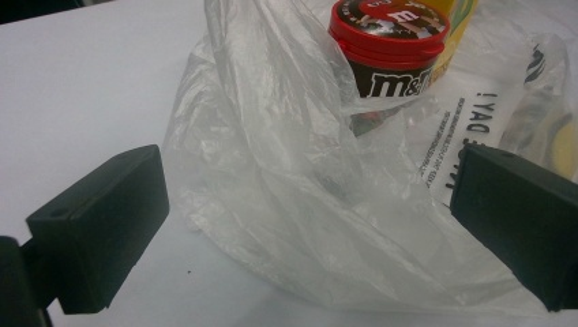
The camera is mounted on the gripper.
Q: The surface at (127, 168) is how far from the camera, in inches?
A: 2.8
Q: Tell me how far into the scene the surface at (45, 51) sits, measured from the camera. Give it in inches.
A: 10.7
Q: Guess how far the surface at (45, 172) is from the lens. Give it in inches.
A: 6.8
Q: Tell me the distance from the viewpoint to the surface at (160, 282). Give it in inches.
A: 5.3
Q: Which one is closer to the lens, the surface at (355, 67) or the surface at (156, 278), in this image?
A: surface at (156, 278)
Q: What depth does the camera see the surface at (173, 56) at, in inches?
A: 10.8
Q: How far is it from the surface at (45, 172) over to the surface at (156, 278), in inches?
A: 4.1
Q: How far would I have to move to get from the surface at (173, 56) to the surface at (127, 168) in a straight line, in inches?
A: 9.3
